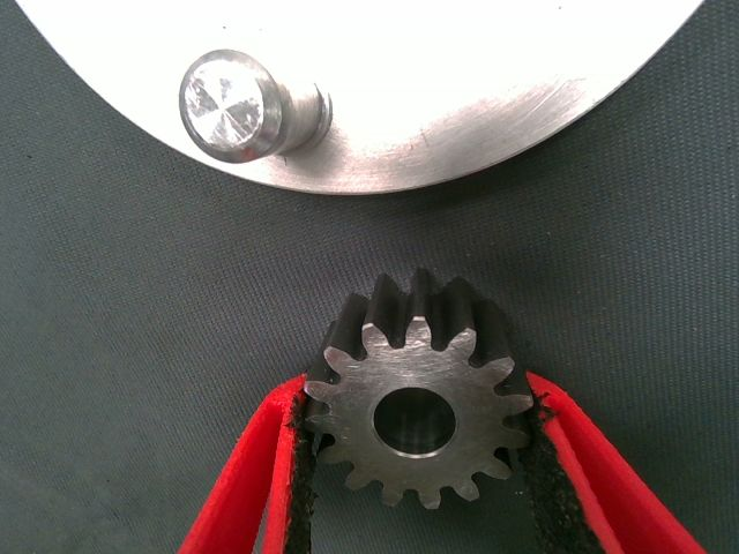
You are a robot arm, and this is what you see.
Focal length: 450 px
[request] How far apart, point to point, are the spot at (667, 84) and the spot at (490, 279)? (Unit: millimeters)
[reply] Around 46 millimeters.
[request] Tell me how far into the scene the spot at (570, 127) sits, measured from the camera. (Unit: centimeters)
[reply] Around 8.0 centimeters.
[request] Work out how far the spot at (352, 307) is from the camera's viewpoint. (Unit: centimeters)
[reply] Around 9.2 centimeters.
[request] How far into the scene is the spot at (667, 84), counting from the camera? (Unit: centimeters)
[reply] Around 7.6 centimeters.
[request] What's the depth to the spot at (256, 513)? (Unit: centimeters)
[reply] Around 7.5 centimeters.
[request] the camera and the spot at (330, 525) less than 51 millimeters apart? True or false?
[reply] False.
